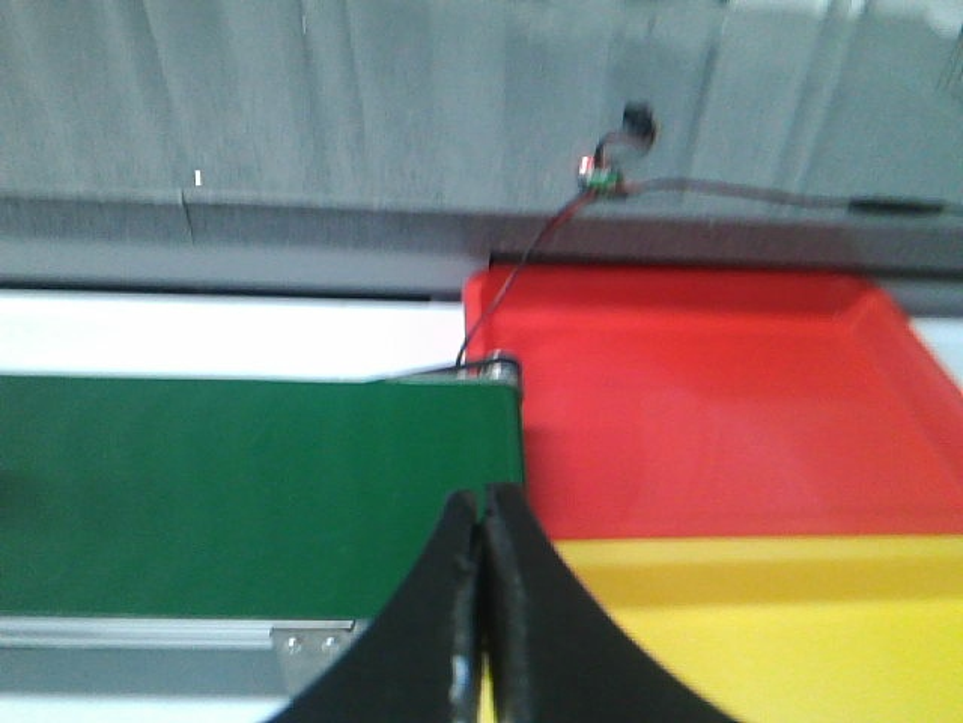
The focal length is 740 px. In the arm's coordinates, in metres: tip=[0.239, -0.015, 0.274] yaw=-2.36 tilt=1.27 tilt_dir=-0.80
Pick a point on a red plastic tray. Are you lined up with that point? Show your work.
Red plastic tray: pixel (703, 402)
Spot straight below the gripper: below the picture
Gap right in the picture ≈ 0.159 m
Gap up in the picture ≈ 0.310 m
Picture right, in the arm's axes = (cos(yaw), sin(yaw)) = (cos(-2.36), sin(-2.36)) = (-0.710, -0.704)
Picture up, in the arm's axes = (-sin(yaw), cos(yaw)) = (0.704, -0.710)
Move = gap right * picture right + gap up * picture up = 0.159 * (-0.710, -0.704) + 0.310 * (0.704, -0.710) = (0.105, -0.332) m
Goal = tip + move = (0.239, -0.015) + (0.105, -0.332) = (0.344, -0.347) m
Distance to move = sqrt(0.105^2 + (-0.332)^2) = 0.348 m
Lined up (within 0.02 m)? 0.348 >= 0.02, so no
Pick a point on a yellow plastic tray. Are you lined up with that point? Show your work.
Yellow plastic tray: pixel (787, 628)
Spot straight below the gripper: below the picture
Gap right in the picture ≈ 0.161 m
Gap up in the picture ≈ 0.143 m
Picture right, in the arm's axes = (cos(yaw), sin(yaw)) = (cos(-2.36), sin(-2.36)) = (-0.710, -0.704)
Picture up, in the arm's axes = (-sin(yaw), cos(yaw)) = (0.704, -0.710)
Move = gap right * picture right + gap up * picture up = 0.161 * (-0.710, -0.704) + 0.143 * (0.704, -0.710) = (-0.014, -0.215) m
Goal = tip + move = (0.239, -0.015) + (-0.014, -0.215) = (0.225, -0.230) m
Distance to move = sqrt((-0.014)^2 + (-0.215)^2) = 0.215 m
Lined up (within 0.02 m)? 0.215 >= 0.02, so no
